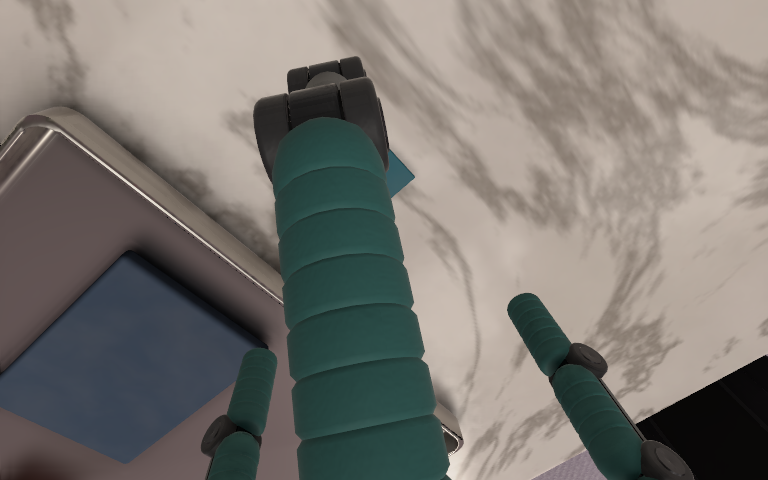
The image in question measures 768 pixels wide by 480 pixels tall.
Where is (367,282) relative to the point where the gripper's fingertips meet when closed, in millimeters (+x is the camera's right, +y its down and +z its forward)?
(1, -7, -130)

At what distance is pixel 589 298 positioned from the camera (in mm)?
360

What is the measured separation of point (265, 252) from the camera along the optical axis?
310 millimetres

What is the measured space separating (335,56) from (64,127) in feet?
0.514

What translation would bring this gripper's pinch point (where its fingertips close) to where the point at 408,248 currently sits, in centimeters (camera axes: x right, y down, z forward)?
(2.2, -0.5, 14.4)

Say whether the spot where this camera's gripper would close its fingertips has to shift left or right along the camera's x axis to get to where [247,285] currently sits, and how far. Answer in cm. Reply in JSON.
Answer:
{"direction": "left", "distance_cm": 10.0}

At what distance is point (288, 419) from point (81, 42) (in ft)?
1.082

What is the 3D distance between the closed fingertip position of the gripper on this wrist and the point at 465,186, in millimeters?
147

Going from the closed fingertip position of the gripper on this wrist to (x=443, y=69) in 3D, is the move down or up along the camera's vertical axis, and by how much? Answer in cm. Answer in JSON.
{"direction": "up", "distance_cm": 11.9}

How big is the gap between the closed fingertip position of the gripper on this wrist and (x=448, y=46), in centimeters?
15.7

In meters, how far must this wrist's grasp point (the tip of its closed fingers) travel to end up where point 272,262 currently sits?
0.161

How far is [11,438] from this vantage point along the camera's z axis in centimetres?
36.8

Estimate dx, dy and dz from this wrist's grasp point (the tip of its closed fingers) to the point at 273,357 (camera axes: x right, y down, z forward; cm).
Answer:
(-4.7, 4.2, 1.3)

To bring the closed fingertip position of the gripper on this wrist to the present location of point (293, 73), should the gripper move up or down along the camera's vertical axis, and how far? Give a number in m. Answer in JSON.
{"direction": "up", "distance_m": 0.051}

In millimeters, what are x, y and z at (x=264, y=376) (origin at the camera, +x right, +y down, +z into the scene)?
(-51, 58, 177)

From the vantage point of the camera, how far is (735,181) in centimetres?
31.6

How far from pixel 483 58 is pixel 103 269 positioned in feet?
0.975

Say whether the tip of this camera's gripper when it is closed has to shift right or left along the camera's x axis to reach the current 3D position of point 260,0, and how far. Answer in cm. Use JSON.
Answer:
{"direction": "left", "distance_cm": 6.6}

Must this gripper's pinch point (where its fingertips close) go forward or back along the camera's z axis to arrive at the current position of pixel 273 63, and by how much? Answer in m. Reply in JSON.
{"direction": "forward", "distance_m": 0.073}

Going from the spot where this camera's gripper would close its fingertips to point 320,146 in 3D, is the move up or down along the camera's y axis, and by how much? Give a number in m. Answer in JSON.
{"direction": "up", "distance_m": 0.024}
